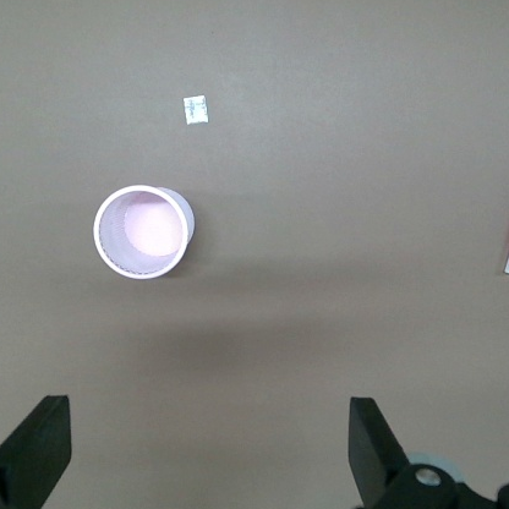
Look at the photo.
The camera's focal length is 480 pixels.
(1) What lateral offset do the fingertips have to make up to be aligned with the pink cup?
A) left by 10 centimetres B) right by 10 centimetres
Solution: A
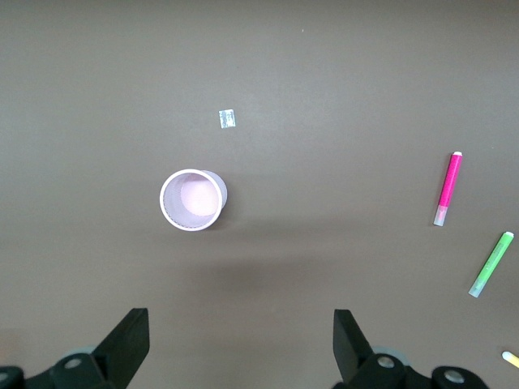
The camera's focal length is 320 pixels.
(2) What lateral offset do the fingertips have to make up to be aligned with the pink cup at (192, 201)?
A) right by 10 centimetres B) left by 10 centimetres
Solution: B
